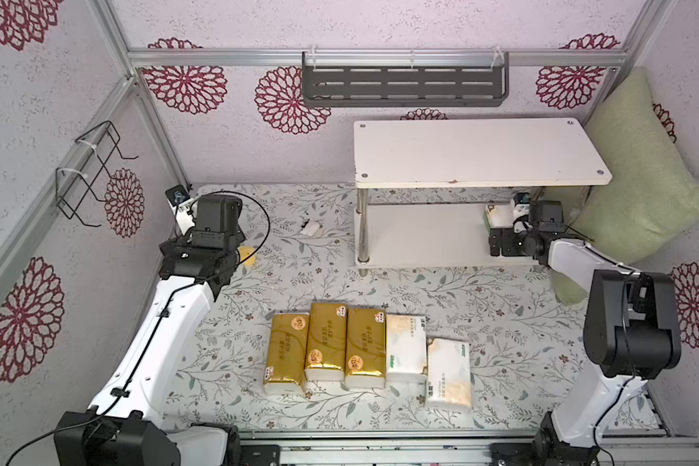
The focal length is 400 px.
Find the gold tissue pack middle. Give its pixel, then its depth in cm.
(327, 324), 86.5 cm
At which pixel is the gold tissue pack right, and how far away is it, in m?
(365, 358), 0.817 m
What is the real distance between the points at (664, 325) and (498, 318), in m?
0.47
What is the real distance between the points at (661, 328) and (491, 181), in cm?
35.9
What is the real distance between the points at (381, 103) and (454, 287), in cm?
49.4
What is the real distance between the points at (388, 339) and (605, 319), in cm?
45.3
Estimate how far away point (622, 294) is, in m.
0.52
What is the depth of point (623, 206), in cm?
79.0
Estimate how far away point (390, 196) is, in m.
1.22
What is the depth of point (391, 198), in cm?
121.0
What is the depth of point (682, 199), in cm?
69.9
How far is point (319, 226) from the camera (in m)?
1.13
